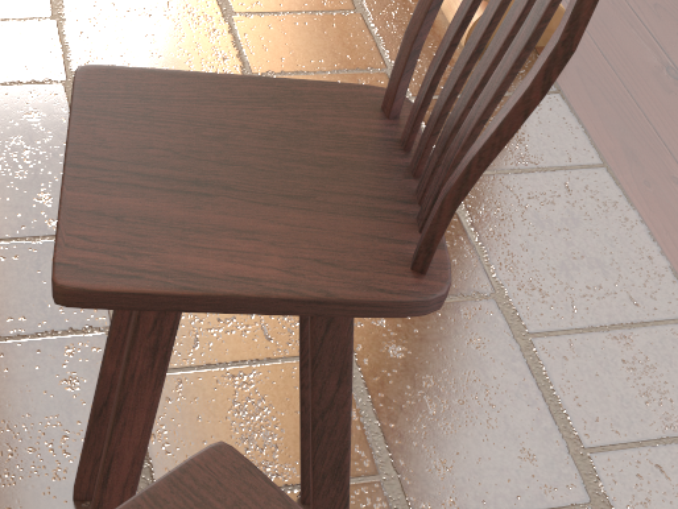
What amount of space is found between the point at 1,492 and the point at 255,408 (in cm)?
49

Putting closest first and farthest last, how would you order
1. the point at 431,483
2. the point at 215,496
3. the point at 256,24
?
the point at 215,496 → the point at 431,483 → the point at 256,24

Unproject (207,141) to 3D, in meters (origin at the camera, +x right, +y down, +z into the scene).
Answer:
(-0.15, -0.13, 1.37)

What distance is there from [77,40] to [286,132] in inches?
67.6

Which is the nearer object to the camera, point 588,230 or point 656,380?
point 656,380

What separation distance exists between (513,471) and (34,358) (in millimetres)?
927

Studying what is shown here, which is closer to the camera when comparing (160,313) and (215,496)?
(215,496)

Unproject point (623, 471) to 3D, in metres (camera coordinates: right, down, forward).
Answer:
(0.54, 0.41, 2.21)

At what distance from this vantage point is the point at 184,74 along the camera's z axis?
146 cm

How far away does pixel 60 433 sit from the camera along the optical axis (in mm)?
2076

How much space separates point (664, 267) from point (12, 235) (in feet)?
4.70

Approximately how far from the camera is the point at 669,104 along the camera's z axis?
314 cm

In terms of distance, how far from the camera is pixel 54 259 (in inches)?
47.1

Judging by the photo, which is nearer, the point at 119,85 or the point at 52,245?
the point at 119,85

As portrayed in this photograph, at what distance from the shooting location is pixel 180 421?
7.01 ft

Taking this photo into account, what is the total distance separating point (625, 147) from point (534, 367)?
0.84m

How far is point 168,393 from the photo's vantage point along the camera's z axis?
7.16 ft

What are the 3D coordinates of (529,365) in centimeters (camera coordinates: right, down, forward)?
(39, 23, 237)

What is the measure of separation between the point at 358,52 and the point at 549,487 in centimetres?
140

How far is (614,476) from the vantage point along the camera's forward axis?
2197 millimetres

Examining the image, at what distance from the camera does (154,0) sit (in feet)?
10.3

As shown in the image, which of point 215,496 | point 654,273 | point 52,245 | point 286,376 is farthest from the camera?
point 654,273

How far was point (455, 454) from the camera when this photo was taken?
85.8 inches
